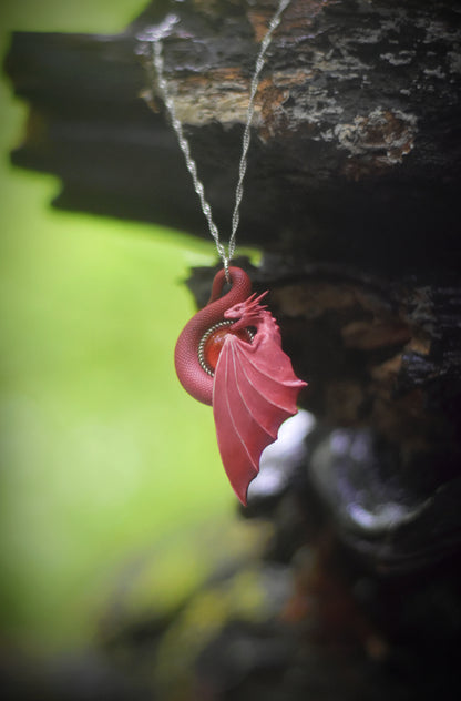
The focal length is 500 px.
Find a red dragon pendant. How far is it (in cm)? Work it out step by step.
Position in the image: (238, 374)
Endpoints: (223, 272), (245, 505)
Span in pixels = √((245 - 223)² + (505 - 272)²) = 234 px
Real span ≈ 6.0 cm
Distance = focal length · real span / span in pixels = 500 · 6.0 / 234 = 12.8 cm
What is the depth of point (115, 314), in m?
0.178
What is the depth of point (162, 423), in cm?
18.3
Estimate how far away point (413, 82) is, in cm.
13.1
